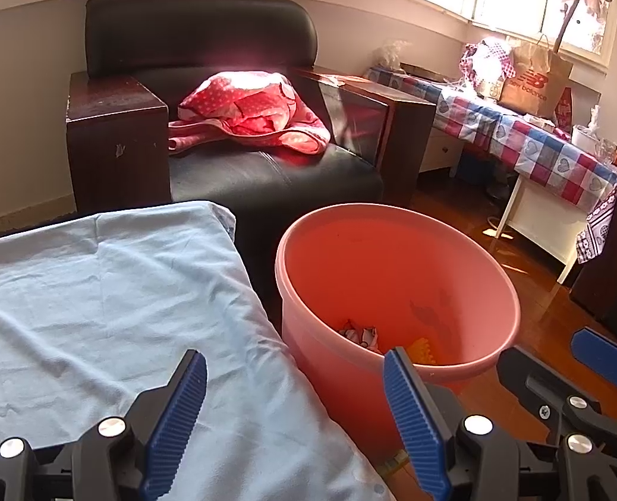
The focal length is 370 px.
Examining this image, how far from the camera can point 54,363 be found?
0.218 meters

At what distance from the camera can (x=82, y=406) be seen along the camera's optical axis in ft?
0.650

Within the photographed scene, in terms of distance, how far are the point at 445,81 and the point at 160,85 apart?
1.382 metres

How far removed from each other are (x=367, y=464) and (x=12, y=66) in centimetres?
132.2

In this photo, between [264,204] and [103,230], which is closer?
[103,230]

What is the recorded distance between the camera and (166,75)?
92.2 centimetres

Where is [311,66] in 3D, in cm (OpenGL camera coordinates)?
(1.4, 67.3, -122.0)

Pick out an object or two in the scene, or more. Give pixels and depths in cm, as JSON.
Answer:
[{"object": "checked cloth", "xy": [527, 139], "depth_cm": 119.7}, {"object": "pink plastic bucket", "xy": [396, 288], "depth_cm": 43.5}, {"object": "light blue cloth", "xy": [34, 336], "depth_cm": 23.2}, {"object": "black armchair", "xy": [206, 110], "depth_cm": 85.8}, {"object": "red cloth", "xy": [251, 110], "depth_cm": 93.0}]

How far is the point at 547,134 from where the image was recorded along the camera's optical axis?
3.714 ft

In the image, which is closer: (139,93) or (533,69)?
(139,93)

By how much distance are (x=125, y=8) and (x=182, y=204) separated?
88.0 cm

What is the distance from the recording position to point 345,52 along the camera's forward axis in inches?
61.68

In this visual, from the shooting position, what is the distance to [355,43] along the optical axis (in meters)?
1.562

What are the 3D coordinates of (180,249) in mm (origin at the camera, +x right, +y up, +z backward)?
(-124, 1, -341)

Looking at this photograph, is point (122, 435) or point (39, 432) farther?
point (39, 432)

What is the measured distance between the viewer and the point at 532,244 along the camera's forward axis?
149.5 centimetres

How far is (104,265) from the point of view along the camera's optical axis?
0.313 m

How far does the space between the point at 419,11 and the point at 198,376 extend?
6.847ft
